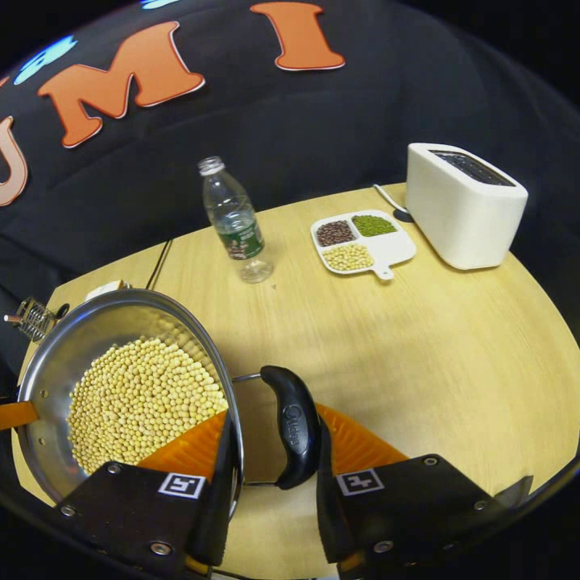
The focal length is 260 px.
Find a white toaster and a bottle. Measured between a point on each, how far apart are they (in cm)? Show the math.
White toaster: at (463, 198), depth ≈ 22.4 cm
Bottle: at (227, 202), depth ≈ 30.9 cm
Offset across the image ≈ 28.8 cm
Depth offset = 30.9 - 22.4 = 8.5 cm
Straight-line distance = √(offset across the image² + depth offset²) = √(28.8² + 8.5²) = 30.0 cm
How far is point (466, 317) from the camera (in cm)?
26.9
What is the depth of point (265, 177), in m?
0.537
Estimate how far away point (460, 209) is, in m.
0.240
